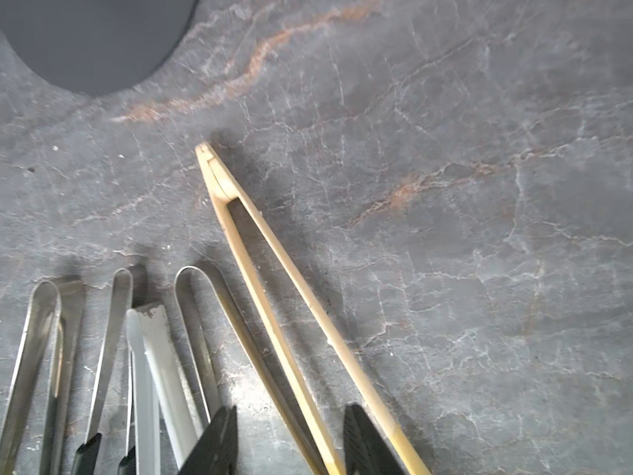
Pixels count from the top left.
How far is the surface at 508,356 away from the surface at 347,340? Measure in mm. Number only.
92

Checking: how far is the surface at 347,340 from my camera right now? Measure in mm. Number only.
188

How far is the surface at 406,412 from me, looking through this camera? Measure in mm. Number only.
189

need distance the surface at 406,412 to the surface at 389,282
Measure in mm. Number only.
75

